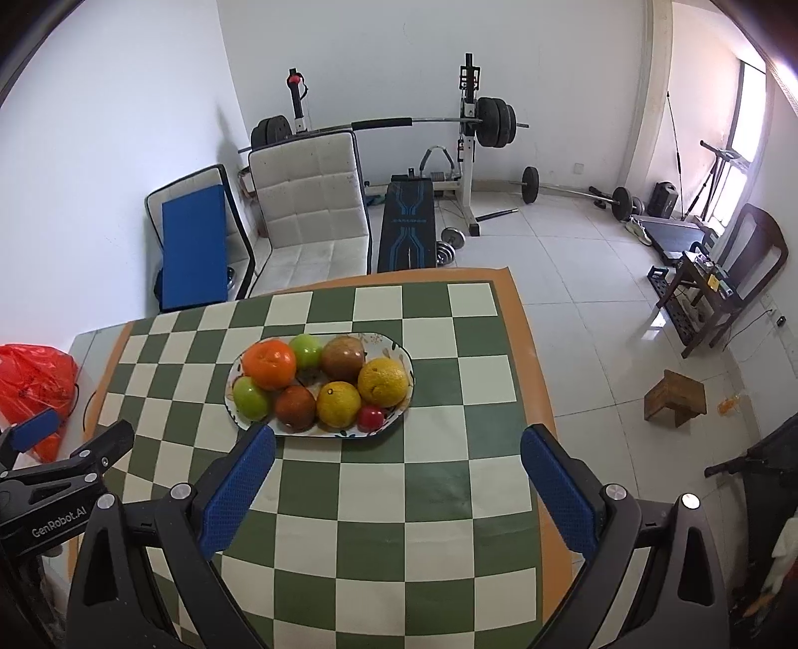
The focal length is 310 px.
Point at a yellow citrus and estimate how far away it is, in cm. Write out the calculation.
Location: (383, 382)
Endpoints: (359, 376), (407, 388)
Apparent span = √((407 - 359)² + (388 - 376)²) = 49 px
Real span ≈ 6.0 cm
Depth = focal length × real span / apparent span = 310 × 6.0 / 49 = 38.0 cm
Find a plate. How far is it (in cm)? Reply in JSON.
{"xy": [378, 345], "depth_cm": 43.7}
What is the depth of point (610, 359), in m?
1.203
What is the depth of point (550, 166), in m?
1.930
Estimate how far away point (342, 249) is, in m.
1.090
